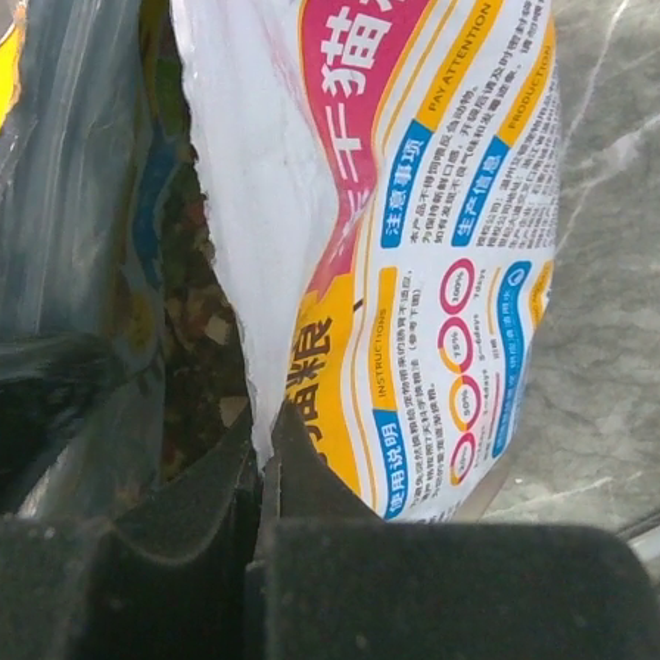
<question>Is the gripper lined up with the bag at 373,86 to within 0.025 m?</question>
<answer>nope</answer>
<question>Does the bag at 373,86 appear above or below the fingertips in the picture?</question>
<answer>above</answer>
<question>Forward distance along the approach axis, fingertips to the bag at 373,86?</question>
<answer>roughly 0.063 m</answer>
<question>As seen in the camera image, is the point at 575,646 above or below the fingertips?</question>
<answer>below</answer>
